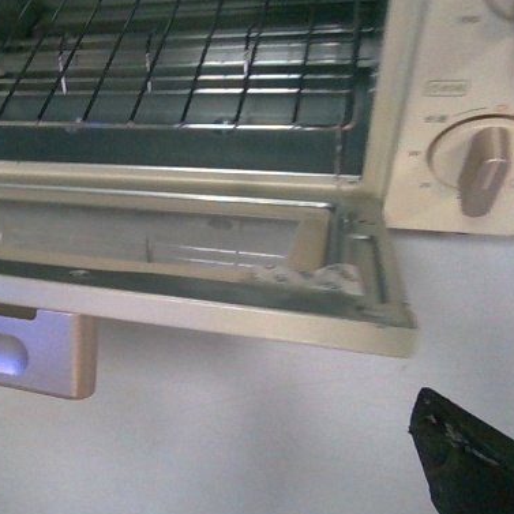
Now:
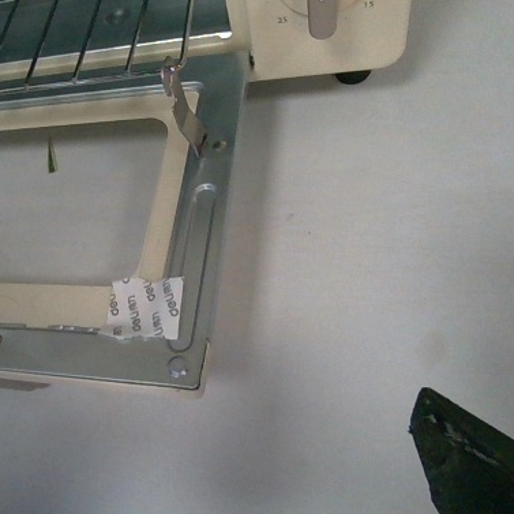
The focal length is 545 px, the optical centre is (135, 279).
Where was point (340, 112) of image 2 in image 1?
[447, 259]
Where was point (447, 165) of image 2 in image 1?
out of view
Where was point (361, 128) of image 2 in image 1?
[470, 281]
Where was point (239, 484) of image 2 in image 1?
out of view
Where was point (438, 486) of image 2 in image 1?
on the gripper
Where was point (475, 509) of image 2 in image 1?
on the gripper
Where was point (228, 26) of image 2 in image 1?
[362, 175]
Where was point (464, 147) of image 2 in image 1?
out of view
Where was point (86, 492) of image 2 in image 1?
out of view
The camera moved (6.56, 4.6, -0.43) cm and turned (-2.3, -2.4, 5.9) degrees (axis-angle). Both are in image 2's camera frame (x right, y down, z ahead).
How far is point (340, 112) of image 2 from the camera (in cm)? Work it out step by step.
Same point in image 1: (447, 259)
Lens distortion: small
Corrected for the turn = (447, 259) rotated by (2.3, 2.4, -5.9) degrees = (474, 202)
Disparity in x = 474 - 340 = 134 px
Pixels from centre = 474 - 135 = 339 px
Depth = (focal length × move right - pixels from centre × move ahead) / disparity = (545 × 6.56 - 339 × (-0.43)) / 134 = (3575.2 - (-145.77)) / 134 = 3720.97 / 134 = 27.8 cm
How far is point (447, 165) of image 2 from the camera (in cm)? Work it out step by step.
Same point in image 1: out of view, so can't triangulate
Depth ≈ 24.0 cm
